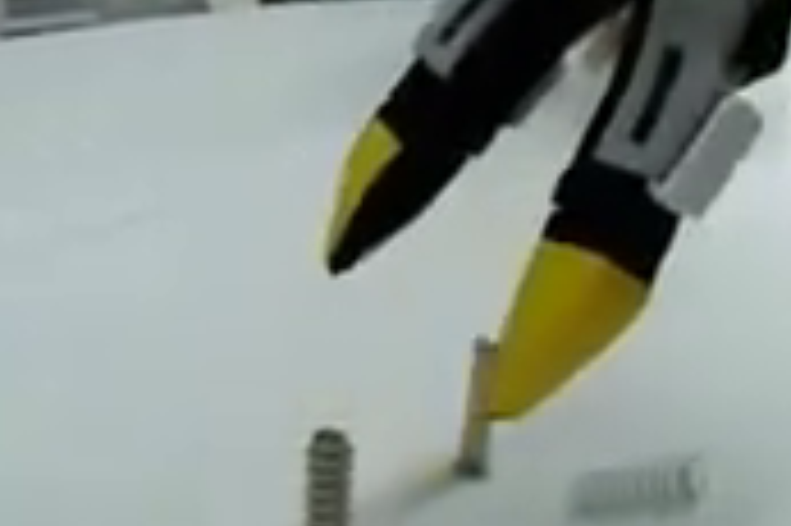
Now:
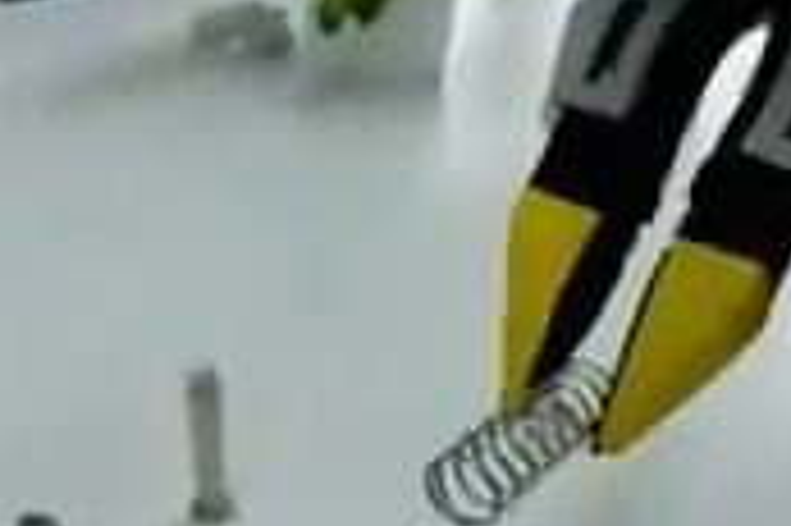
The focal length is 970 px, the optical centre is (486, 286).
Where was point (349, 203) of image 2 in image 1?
hidden
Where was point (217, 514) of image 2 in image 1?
[463, 475]
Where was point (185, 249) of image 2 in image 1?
[447, 247]
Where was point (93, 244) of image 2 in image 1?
hidden
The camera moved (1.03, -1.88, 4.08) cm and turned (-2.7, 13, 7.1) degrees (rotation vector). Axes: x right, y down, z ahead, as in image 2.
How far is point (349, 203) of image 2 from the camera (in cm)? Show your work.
In image 1: hidden, so can't triangulate
Depth by eye ~ 62.5 cm
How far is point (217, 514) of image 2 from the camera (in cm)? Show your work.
In image 1: (463, 475)
Lens distortion: too large to triangulate
Depth by eye ~ 33.7 cm
